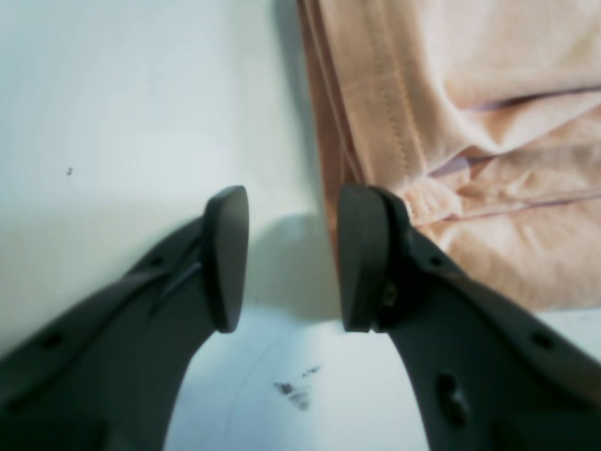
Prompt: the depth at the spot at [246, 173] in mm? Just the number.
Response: 147

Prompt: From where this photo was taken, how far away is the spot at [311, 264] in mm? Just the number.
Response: 143

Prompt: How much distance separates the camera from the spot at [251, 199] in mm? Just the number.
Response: 146

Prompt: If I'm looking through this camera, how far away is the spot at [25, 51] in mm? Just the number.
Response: 153

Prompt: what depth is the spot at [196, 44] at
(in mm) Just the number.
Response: 150

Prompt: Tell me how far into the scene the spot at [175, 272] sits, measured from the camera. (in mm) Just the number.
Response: 78

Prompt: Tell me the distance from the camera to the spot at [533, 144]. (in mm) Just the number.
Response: 142

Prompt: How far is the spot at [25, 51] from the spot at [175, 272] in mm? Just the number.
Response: 150

